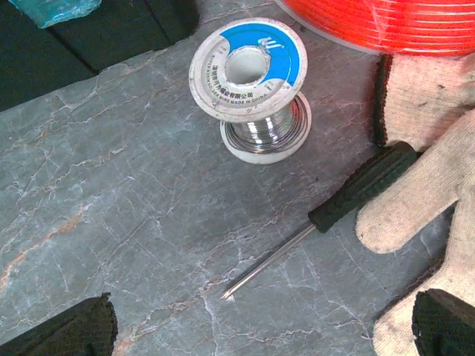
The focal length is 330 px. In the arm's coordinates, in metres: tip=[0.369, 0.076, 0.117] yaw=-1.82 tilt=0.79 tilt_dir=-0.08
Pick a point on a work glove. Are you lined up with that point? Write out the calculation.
Work glove: pixel (463, 159)
Where the gripper would land, going straight down: (287, 306)
Offset right in the picture ~ 0.101 m
Offset up in the picture ~ 0.077 m
Picture right, in the arm's axes = (cos(yaw), sin(yaw)) = (cos(-1.82), sin(-1.82)) = (-0.247, -0.969)
Picture up, in the arm's axes = (-sin(yaw), cos(yaw)) = (0.969, -0.247)
Move = offset right * picture right + offset up * picture up = 0.101 * (-0.247, -0.969) + 0.077 * (0.969, -0.247) = (0.050, -0.117) m
Target = tip + move = (0.369, 0.076) + (0.050, -0.117) = (0.419, -0.041) m
Distance to move = sqrt(0.050**2 + (-0.117)**2) = 0.127 m
Lined up (within 0.02 m)? 0.127 >= 0.02, so no
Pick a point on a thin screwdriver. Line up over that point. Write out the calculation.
Thin screwdriver: pixel (358, 188)
Where the gripper would land, going straight down: (287, 306)
Offset right in the picture ~ 0.044 m
Offset up in the picture ~ 0.066 m
Picture right, in the arm's axes = (cos(yaw), sin(yaw)) = (cos(-1.82), sin(-1.82)) = (-0.247, -0.969)
Picture up, in the arm's axes = (-sin(yaw), cos(yaw)) = (0.969, -0.247)
Move = offset right * picture right + offset up * picture up = 0.044 * (-0.247, -0.969) + 0.066 * (0.969, -0.247) = (0.053, -0.059) m
Target = tip + move = (0.369, 0.076) + (0.053, -0.059) = (0.422, 0.017) m
Distance to move = sqrt(0.053**2 + (-0.059)**2) = 0.079 m
Lined up to begin with (within 0.02 m)? 0.079 >= 0.02, so no
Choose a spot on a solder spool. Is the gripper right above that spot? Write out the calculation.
Solder spool: pixel (252, 83)
Where the gripper would land, going straight down: (287, 306)
Offset right in the picture ~ -0.010 m
Offset up in the picture ~ 0.111 m
Picture right, in the arm's axes = (cos(yaw), sin(yaw)) = (cos(-1.82), sin(-1.82)) = (-0.247, -0.969)
Picture up, in the arm's axes = (-sin(yaw), cos(yaw)) = (0.969, -0.247)
Move = offset right * picture right + offset up * picture up = -0.010 * (-0.247, -0.969) + 0.111 * (0.969, -0.247) = (0.110, -0.018) m
Target = tip + move = (0.369, 0.076) + (0.110, -0.018) = (0.479, 0.058) m
Distance to move = sqrt(0.110**2 + (-0.018)**2) = 0.111 m
Lined up (within 0.02 m)? 0.111 >= 0.02, so no
